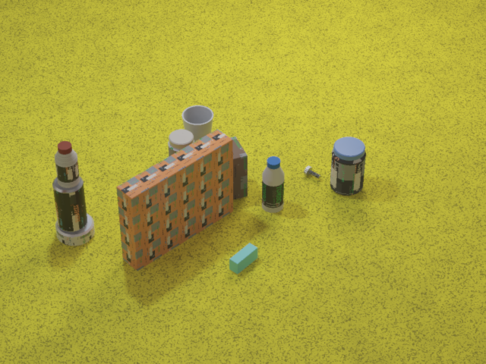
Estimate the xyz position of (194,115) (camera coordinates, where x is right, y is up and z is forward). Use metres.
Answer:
(-0.118, 0.159, 2.933)

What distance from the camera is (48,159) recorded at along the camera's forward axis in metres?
2.93

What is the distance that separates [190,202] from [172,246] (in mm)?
112

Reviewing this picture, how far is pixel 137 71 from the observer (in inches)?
126.01

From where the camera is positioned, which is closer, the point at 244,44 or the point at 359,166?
the point at 359,166

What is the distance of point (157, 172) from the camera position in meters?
2.57

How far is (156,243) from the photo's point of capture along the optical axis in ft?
8.69

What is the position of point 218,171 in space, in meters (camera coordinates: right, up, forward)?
(-0.054, 0.022, 2.676)

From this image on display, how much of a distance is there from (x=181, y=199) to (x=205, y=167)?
85 millimetres

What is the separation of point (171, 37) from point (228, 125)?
41.4 cm

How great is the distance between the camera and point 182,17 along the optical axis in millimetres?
3395

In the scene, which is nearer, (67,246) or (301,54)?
(67,246)

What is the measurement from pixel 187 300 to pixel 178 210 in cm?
20.0

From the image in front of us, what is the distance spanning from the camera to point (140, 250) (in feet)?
8.59

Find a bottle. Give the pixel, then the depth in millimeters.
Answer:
(272,186), 2737 millimeters

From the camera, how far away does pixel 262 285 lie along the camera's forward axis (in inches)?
103.06

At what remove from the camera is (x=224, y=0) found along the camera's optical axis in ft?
11.35

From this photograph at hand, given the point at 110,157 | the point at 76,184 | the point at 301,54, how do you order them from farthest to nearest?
the point at 301,54 → the point at 110,157 → the point at 76,184
